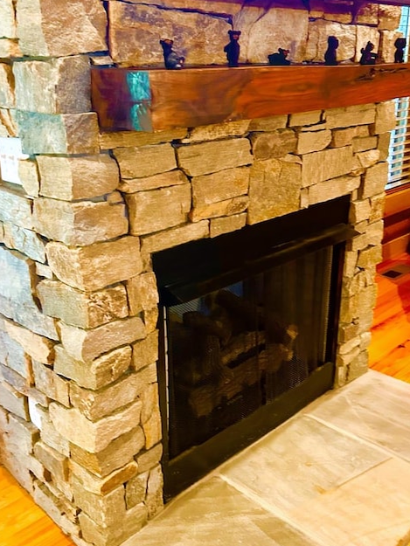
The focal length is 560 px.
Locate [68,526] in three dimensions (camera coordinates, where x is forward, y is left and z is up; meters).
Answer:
(1.83, 0.45, -0.83)

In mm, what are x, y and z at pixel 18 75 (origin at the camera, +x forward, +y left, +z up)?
(1400, 454, 482)

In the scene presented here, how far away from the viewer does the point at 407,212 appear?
432cm

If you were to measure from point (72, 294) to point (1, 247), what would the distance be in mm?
380

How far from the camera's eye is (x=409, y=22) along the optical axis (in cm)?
395

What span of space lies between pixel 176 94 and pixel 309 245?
3.20 ft

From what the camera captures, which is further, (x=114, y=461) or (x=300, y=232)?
(x=300, y=232)

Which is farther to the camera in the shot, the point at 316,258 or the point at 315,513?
the point at 316,258

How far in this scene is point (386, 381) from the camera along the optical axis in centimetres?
263

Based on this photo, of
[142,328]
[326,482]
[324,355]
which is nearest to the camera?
[142,328]

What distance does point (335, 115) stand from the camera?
6.71ft

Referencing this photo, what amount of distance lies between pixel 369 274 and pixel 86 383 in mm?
1461

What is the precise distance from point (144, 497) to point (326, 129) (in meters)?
1.41

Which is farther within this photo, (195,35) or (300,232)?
(300,232)

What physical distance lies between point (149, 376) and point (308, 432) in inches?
35.3

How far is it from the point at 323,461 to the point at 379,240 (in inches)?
39.9

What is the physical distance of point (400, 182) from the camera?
4.33 m

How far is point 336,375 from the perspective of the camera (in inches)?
99.4

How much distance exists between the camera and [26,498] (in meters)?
2.01

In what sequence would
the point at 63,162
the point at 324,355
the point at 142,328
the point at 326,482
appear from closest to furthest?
1. the point at 63,162
2. the point at 142,328
3. the point at 326,482
4. the point at 324,355

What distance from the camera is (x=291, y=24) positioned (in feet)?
5.76

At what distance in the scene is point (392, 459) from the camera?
211cm

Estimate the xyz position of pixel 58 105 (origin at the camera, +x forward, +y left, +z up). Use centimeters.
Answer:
(131, 34, 38)
